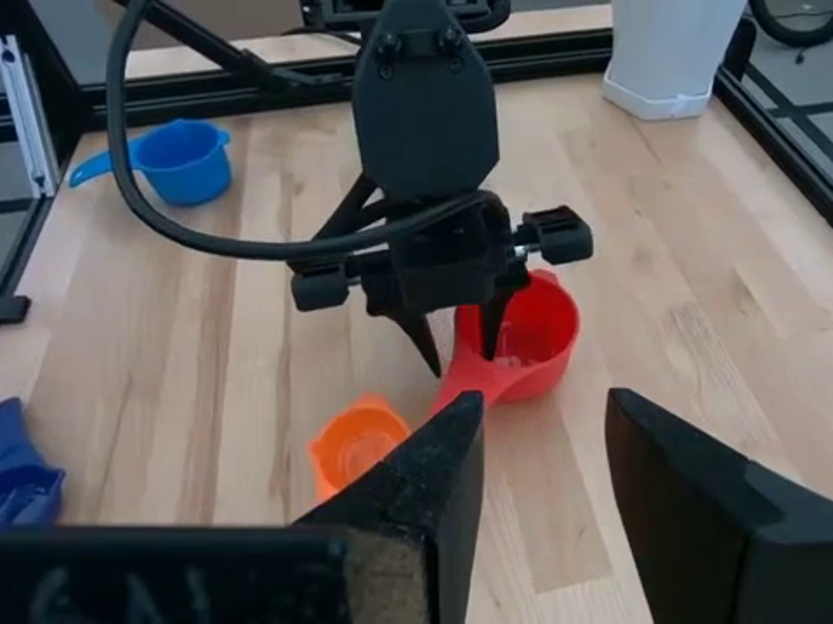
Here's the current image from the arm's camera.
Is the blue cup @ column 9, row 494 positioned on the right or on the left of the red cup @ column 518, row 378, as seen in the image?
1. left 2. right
1.

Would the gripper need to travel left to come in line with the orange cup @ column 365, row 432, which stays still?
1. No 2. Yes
2.

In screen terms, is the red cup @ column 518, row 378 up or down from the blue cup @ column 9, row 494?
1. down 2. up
2.

